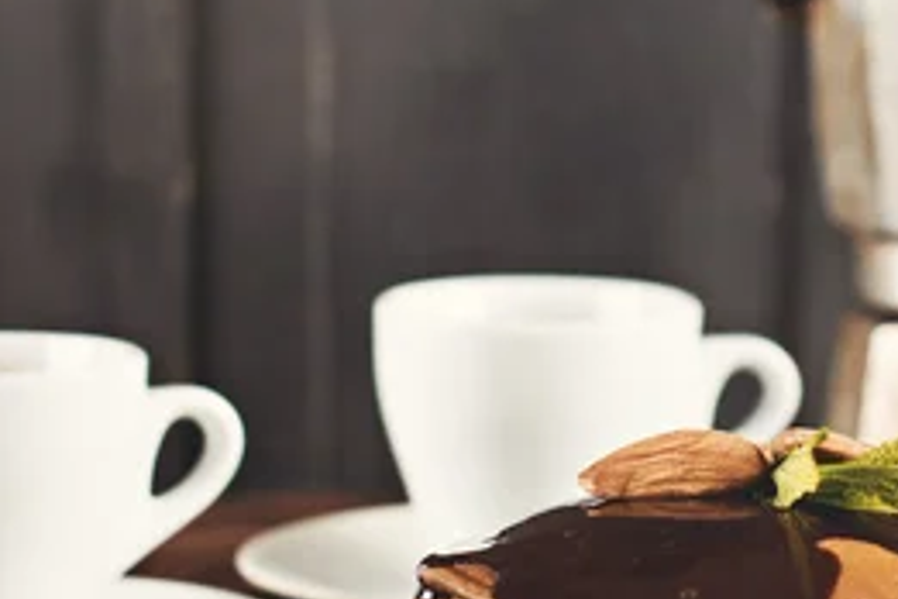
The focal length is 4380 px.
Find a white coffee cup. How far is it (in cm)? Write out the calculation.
Location: (545, 387)
Edge pixels: (383, 407), (786, 352)
Size in the image = √((786 - 383)² + (407 - 352)²) = 407 px
Physical size ≈ 8.0 cm
Distance = focal length · physical size / size in the image = 4380 · 8.0 / 407 = 86.1 cm
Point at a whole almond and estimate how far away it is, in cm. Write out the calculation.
Location: (676, 466)
Edge pixels: (579, 480), (765, 459)
Size in the image = √((765 - 579)² + (480 - 459)²) = 187 px
Physical size ≈ 3.0 cm
Distance = focal length · physical size / size in the image = 4380 · 3.0 / 187 = 70.3 cm
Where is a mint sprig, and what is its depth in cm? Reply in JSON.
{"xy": [885, 473], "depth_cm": 70.3}
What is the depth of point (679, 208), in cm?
137.5
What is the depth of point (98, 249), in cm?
137.0
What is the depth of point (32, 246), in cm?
136.9
